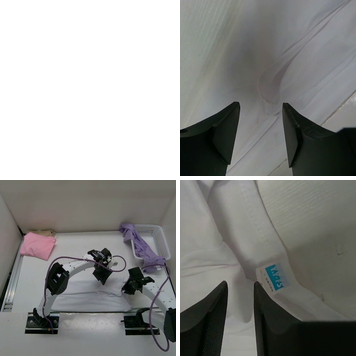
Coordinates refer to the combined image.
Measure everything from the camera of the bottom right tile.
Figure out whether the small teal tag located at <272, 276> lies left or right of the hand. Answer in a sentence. From the hand's current position, the small teal tag located at <272, 276> is to the right.
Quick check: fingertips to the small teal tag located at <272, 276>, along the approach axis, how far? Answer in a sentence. Depth-wise, along the approach, the small teal tag located at <272, 276> lies in front of the fingers by 13 millimeters.
